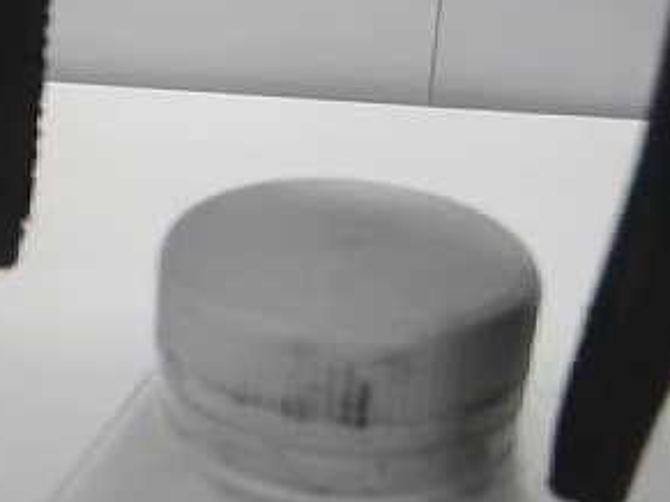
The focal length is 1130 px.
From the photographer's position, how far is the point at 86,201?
47.3 cm

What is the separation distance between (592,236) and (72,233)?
0.212m

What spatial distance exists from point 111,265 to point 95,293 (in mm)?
23

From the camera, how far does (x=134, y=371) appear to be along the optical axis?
358mm

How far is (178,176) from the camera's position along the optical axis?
0.501 meters

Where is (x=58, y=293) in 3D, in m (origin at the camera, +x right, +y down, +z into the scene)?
(-0.099, 0.015, 0.400)

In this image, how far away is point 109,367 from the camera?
0.359m

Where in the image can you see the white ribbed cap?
(348, 314)

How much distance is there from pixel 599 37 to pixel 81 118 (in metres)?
0.265

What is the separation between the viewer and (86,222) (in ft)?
1.493

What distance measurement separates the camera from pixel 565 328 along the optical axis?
0.403m

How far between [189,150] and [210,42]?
89mm

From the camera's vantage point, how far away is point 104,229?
1.475 feet

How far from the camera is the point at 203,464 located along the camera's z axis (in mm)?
96

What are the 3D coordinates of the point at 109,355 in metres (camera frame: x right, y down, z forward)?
(-0.074, 0.034, 0.365)
